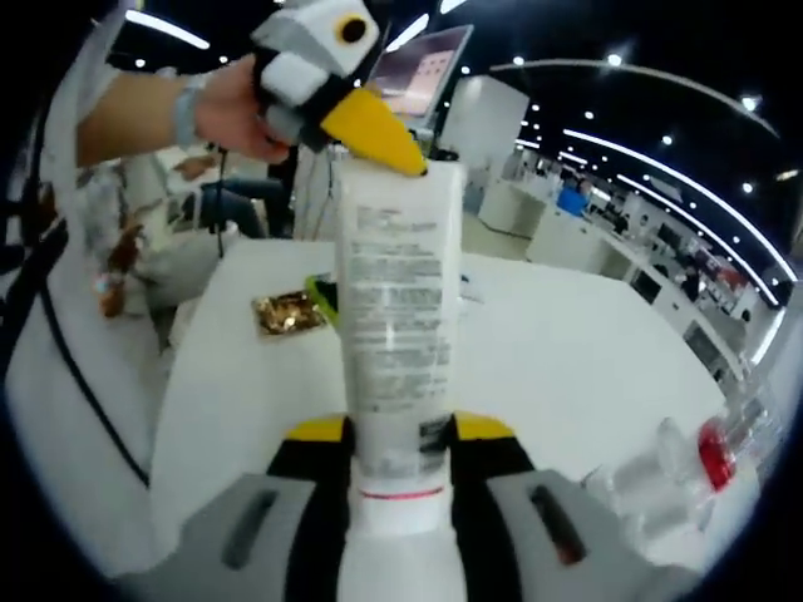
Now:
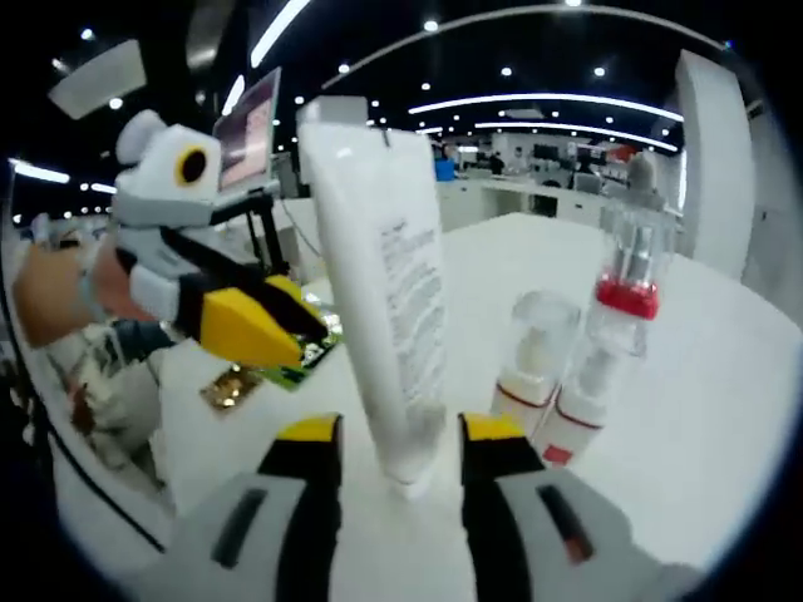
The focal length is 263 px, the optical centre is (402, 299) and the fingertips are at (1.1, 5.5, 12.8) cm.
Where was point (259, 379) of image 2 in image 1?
[323, 321]
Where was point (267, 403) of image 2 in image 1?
[316, 354]
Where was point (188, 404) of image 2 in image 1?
[233, 307]
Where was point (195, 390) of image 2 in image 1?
[248, 295]
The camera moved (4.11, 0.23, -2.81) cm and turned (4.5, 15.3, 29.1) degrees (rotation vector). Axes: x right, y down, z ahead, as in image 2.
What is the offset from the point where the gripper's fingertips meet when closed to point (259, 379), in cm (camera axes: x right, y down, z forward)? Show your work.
Same point in image 1: (323, 321)
Lens distortion: too large to triangulate
Depth by eye ≈ 23.8 cm
Right of the camera ≈ -15.0 cm
Down from the camera ≈ 8.4 cm
Offset = (right, down, depth) − fingertips = (-15.0, 8.4, 23.8) − (1.1, 5.5, 12.8) = (-16.1, 2.9, 11.0) cm
Between the fingers? no
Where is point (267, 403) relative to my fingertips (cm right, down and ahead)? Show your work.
Same point in image 1: (316, 354)
Lens distortion: too large to triangulate
Depth by eye ≈ 21.1 cm
Right of the camera ≈ -12.6 cm
Down from the camera ≈ 9.8 cm
Offset = (right, down, depth) − fingertips = (-12.6, 9.8, 21.1) − (1.1, 5.5, 12.8) = (-13.7, 4.3, 8.3) cm
Between the fingers? no
